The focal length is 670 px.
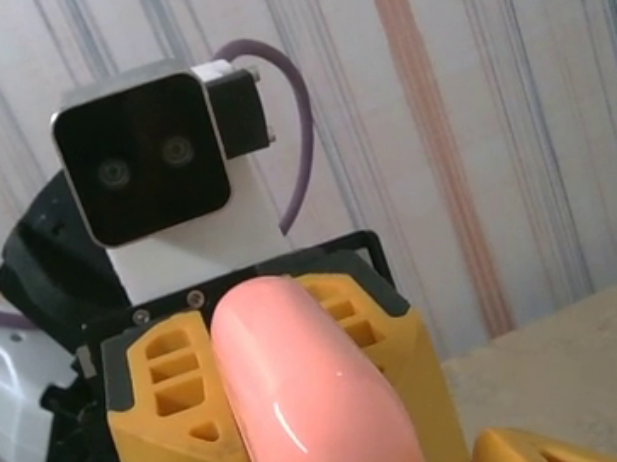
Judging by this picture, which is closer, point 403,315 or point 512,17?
point 403,315

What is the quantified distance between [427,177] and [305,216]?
14.4 centimetres

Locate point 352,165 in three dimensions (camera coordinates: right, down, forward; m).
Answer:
(0.047, -0.072, 0.746)

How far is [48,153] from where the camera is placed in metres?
0.669

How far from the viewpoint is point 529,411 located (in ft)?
2.122

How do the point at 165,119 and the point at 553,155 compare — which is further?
the point at 553,155

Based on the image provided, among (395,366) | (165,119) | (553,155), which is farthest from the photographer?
(553,155)

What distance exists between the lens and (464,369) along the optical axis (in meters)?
0.736

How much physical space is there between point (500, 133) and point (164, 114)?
0.654 m

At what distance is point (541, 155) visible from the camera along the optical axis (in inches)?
31.06

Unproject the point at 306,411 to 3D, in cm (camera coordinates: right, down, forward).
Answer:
(0.0, 2.4, 8.9)

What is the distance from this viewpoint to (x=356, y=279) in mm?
165

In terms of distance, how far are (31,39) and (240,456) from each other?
62.7 centimetres

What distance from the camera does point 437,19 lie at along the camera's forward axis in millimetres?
719

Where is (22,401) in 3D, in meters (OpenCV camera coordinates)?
(-0.129, 0.077, 0.289)

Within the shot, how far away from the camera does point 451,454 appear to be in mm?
141

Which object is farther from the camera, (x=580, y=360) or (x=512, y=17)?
(x=512, y=17)

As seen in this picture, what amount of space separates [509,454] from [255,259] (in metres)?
0.127

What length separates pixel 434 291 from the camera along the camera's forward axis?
2.656ft

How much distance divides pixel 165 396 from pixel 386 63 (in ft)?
2.077

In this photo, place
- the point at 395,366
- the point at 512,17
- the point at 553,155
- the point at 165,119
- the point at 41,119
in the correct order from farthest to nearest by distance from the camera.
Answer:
the point at 553,155
the point at 512,17
the point at 41,119
the point at 165,119
the point at 395,366

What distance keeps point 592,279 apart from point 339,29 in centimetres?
43.2

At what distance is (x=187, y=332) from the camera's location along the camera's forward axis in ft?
0.515
